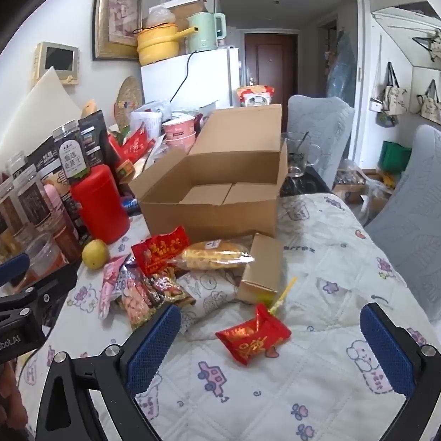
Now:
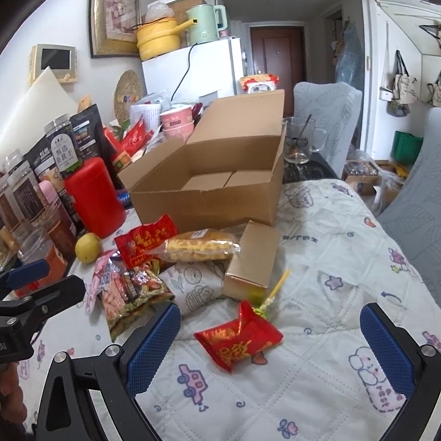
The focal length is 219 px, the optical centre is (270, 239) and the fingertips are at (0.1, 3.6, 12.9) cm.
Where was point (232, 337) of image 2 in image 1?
[251, 334]
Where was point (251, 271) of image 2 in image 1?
[261, 278]
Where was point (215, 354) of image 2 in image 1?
[234, 351]
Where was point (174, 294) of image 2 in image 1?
[195, 299]
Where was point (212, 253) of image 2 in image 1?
[227, 262]
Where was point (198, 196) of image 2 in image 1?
[209, 209]
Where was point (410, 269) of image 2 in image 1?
[395, 275]
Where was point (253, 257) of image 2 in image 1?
[261, 266]
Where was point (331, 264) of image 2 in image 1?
[328, 272]
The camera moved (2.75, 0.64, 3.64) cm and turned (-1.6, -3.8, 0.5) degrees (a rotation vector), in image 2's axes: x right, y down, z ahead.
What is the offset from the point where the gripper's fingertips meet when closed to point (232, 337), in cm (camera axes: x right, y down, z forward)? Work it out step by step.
Same point in image 1: (251, 334)
Lens distortion: large, but it has little effect on this depth
With the camera's turn undone = (251, 334) rotated by (1.6, 3.8, -0.5) degrees = (266, 327)
Parallax in x = 266 - 232 = 34 px
Pixels from centre = 266 - 270 = -4 px
Depth = (focal length * move right - pixels from centre * move ahead) / parallax = (219 * 2.75 - (-4) * 3.64) / 34 = (602.25 - (-14.56)) / 34 = 616.81 / 34 = 18.1 cm
Right of the camera ~ -3.5 cm
Down from the camera ~ 8.9 cm
Offset = (right, down, depth) - fingertips = (-3.5, 8.9, 18.1) - (0.1, 3.6, 12.9) = (-3.6, 5.3, 5.2) cm
Between the fingers? no
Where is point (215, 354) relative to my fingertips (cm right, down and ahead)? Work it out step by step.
Same point in image 1: (234, 351)
Lens distortion: too large to triangulate
Depth by eye ~ 17.6 cm
Right of the camera ~ -5.1 cm
Down from the camera ~ 10.6 cm
Offset = (right, down, depth) - fingertips = (-5.1, 10.6, 17.6) - (0.1, 3.6, 12.9) = (-5.2, 7.0, 4.7) cm
Between the fingers? no
